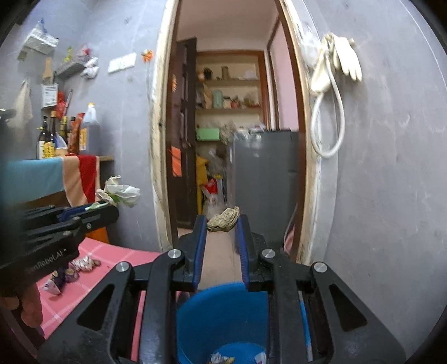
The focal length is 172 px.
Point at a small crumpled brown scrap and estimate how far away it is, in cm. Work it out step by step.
Position in the image: (224, 219)
Edge pixels: (219, 213), (230, 230)
Size in pixels = √((230 - 219)² + (230 - 213)²) = 20 px
Actual size ≈ 1.5 cm
Distance from the camera = focal length · actual size / size in pixels = 172 · 1.5 / 20 = 12.9 cm
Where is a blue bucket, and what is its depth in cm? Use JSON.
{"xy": [223, 316], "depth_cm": 34.5}
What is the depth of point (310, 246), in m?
0.736
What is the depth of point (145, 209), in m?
0.742
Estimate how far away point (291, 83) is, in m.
1.178
